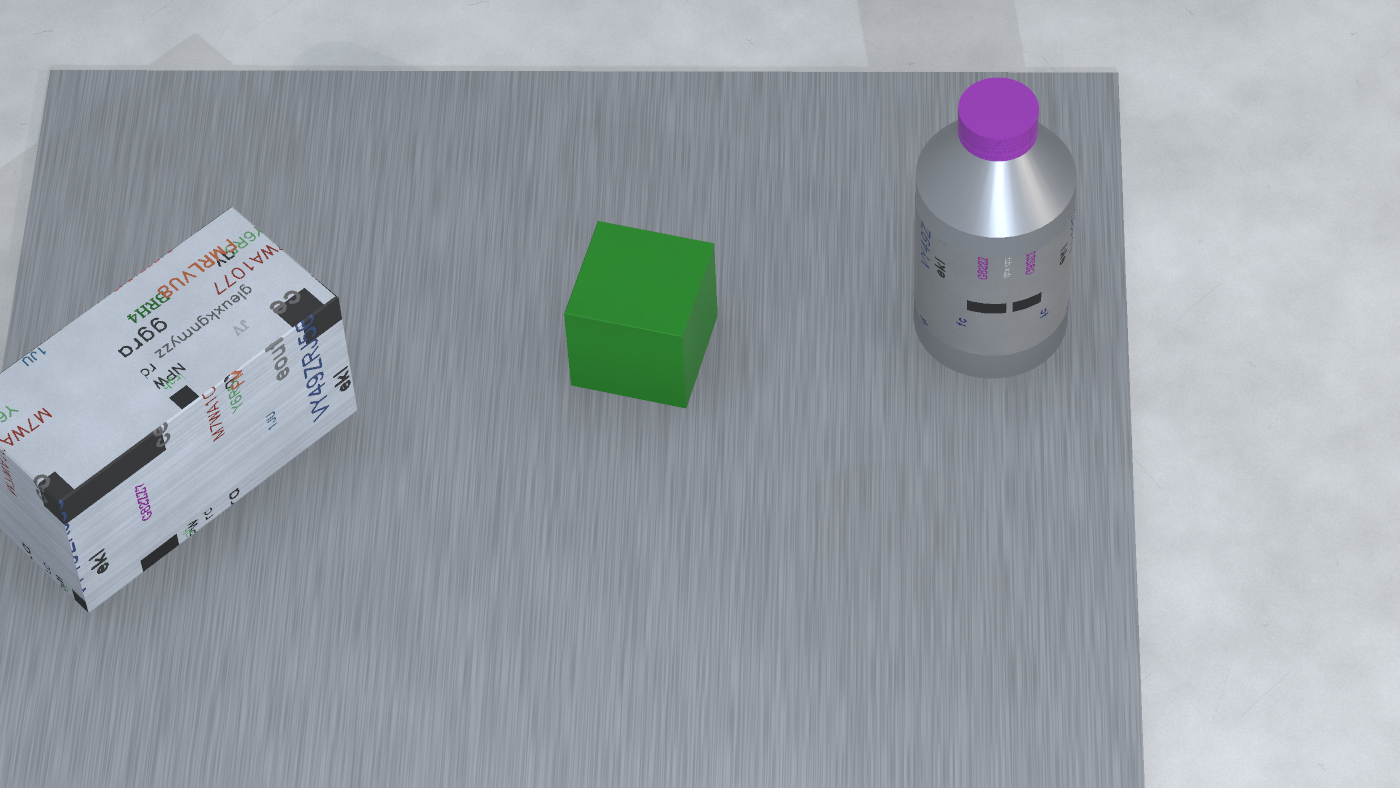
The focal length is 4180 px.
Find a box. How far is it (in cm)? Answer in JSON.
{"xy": [167, 406], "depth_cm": 154.7}
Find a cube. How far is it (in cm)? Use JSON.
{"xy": [641, 314], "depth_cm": 159.8}
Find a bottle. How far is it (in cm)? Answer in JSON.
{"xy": [993, 235], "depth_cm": 156.2}
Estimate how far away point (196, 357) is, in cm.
156.0
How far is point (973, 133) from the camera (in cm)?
154.3
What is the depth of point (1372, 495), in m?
1.60
